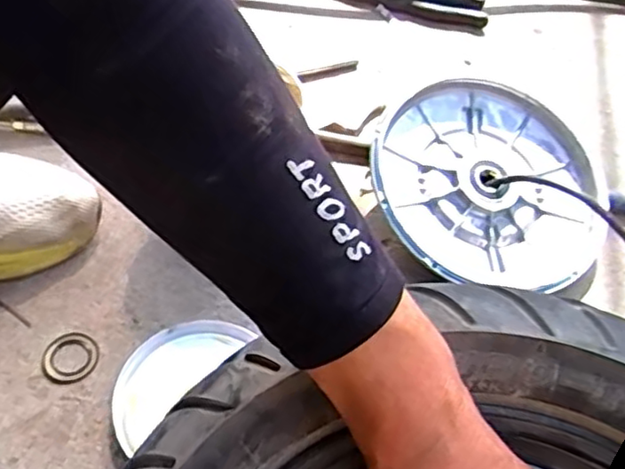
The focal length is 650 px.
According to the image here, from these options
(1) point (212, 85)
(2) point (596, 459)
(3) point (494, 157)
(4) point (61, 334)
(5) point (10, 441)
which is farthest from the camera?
(3) point (494, 157)

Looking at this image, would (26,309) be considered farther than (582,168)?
No

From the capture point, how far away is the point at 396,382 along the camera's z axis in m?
0.23

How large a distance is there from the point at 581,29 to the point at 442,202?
1.435 feet

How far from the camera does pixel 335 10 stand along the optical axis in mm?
809

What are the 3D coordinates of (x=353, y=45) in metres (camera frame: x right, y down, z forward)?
(0.047, -0.216, 0.745)

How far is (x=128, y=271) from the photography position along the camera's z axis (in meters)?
0.55

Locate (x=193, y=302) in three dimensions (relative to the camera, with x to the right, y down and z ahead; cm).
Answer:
(-9.8, 5.6, 53.3)

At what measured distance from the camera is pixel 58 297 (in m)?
0.53

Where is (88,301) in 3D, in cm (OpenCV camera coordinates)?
(-18.1, 5.4, 52.6)

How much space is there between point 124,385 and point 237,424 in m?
0.21

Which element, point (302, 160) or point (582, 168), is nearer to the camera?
point (302, 160)

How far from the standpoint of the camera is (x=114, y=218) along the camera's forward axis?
0.58 m

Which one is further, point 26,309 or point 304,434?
point 26,309

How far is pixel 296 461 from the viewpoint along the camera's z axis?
0.983 ft

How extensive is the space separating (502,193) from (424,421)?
387 mm

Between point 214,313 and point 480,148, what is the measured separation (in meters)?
0.30

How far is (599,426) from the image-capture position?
11.31 inches

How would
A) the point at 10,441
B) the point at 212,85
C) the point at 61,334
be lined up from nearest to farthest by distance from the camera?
the point at 212,85 → the point at 10,441 → the point at 61,334

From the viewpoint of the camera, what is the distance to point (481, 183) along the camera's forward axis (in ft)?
1.96

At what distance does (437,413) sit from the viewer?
0.790 feet

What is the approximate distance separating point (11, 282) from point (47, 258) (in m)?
0.03

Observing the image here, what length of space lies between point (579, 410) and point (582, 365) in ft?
0.07
